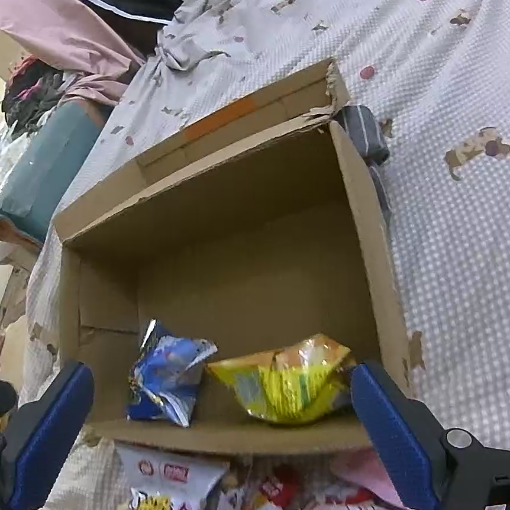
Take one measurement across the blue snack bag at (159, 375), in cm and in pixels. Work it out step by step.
Physical size ≈ 5.9 cm
Endpoints: (133, 366), (196, 389)
Apparent size = sqrt((196 - 133)^2 + (389 - 366)^2) = 67 px
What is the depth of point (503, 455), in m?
0.058
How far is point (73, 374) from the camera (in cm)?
10.1
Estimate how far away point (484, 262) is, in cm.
22.3
